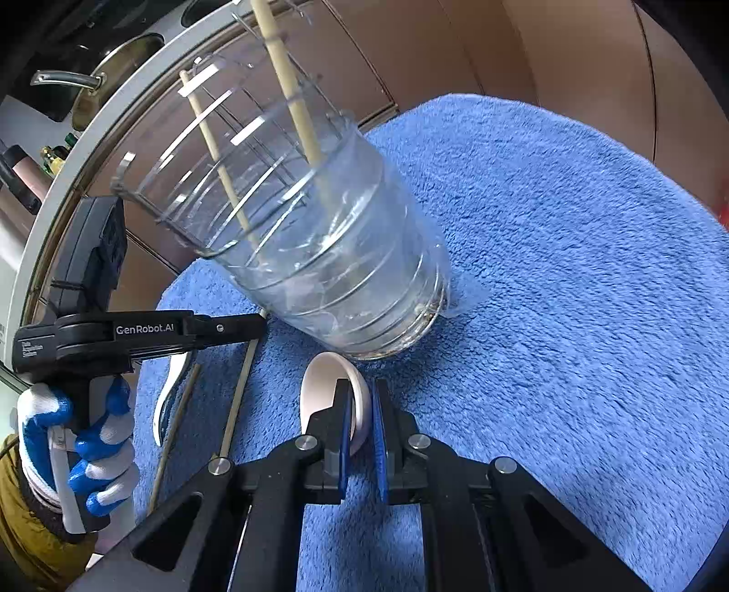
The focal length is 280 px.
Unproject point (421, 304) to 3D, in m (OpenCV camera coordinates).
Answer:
(0.027, -0.005, 0.122)

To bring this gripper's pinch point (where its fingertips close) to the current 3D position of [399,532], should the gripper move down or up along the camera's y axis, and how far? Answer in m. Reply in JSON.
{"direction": "down", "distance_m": 0.059}

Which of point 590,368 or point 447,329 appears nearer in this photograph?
point 590,368

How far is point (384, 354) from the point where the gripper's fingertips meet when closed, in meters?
0.02

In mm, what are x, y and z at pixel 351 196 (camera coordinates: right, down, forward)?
(-3, -37, 81)

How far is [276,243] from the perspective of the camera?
81 millimetres

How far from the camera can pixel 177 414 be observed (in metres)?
0.21

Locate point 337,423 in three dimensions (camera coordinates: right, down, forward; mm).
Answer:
(-7, 35, 87)

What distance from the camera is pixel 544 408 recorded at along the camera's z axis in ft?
0.31

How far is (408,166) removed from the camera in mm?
227

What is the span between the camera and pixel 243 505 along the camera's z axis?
56 millimetres

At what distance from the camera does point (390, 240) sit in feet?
0.32

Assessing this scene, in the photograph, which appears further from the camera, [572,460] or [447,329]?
[447,329]

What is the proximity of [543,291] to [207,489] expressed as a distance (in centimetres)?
15.4

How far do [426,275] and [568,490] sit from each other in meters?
0.11

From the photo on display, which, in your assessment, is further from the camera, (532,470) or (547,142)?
(547,142)

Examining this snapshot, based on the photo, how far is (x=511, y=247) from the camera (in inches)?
5.43

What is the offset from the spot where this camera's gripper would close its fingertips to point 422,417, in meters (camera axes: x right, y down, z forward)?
(0.027, 0.010, -0.008)

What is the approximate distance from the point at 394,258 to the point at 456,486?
78mm

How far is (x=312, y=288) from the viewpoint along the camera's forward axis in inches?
3.74

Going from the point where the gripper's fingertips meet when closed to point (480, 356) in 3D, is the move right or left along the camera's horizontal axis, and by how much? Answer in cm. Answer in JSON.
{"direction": "right", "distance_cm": 5.5}

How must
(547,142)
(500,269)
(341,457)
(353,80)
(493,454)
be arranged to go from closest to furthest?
(341,457) → (493,454) → (500,269) → (547,142) → (353,80)

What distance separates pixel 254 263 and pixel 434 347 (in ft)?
0.30

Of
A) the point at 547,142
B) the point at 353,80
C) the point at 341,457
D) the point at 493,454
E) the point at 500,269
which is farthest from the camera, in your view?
the point at 353,80

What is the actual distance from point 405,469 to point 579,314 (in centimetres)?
10.6

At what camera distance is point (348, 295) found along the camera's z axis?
0.10m
